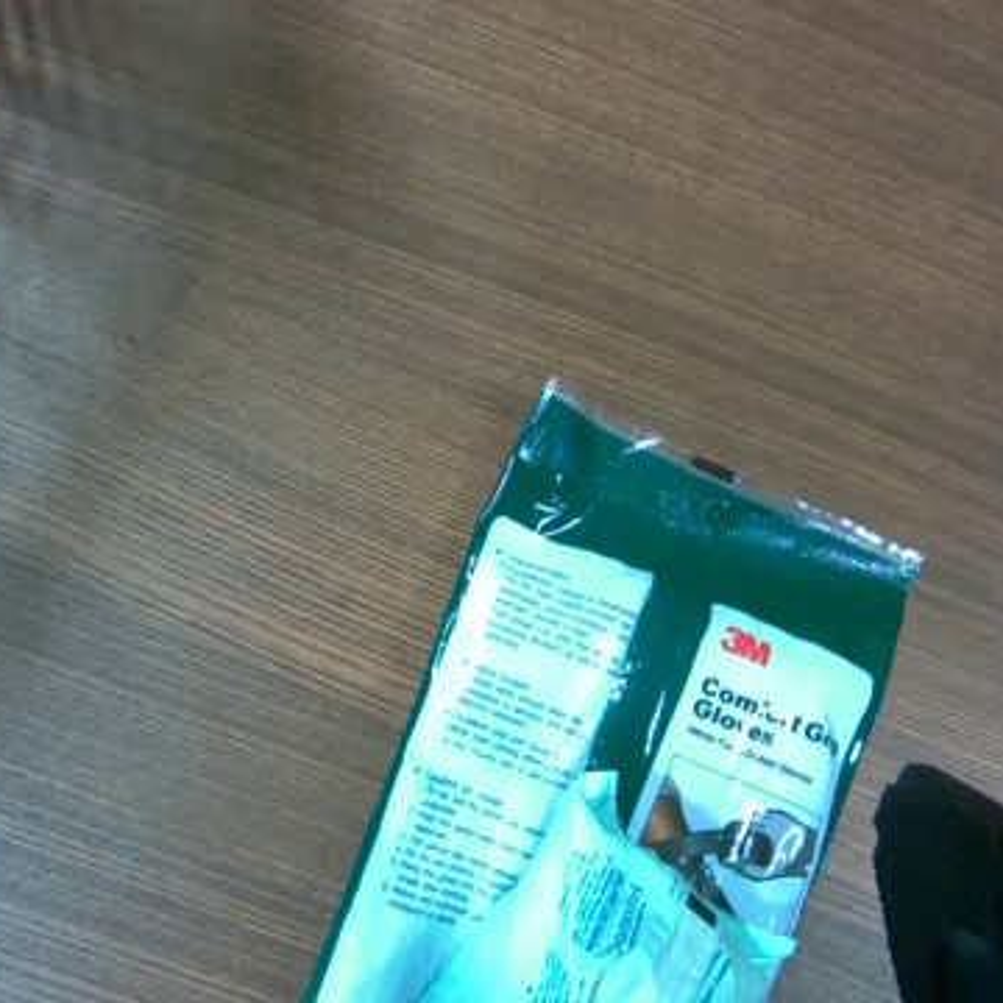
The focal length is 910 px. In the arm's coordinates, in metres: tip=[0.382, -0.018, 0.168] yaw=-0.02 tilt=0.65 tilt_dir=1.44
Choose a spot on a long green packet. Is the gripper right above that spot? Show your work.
Long green packet: pixel (664, 653)
Spot straight below the gripper: (352, 729)
Gap right in the picture ~ 0.091 m
Gap up in the picture ~ 0.023 m
Picture right, in the arm's axes = (cos(yaw), sin(yaw)) = (cos(-0.02), sin(-0.02)) = (1.000, -0.020)
Picture up, in the arm's axes = (-sin(yaw), cos(yaw)) = (0.020, 1.000)
Move = gap right * picture right + gap up * picture up = 0.091 * (1.000, -0.020) + 0.023 * (0.020, 1.000) = (0.091, 0.021) m
Goal = tip + move = (0.382, -0.018) + (0.091, 0.021) = (0.473, 0.003) m
Length of the move = sqrt(0.091**2 + 0.021**2) = 0.093 m
Lined up (within 0.02 m)? 0.093 >= 0.02, so no
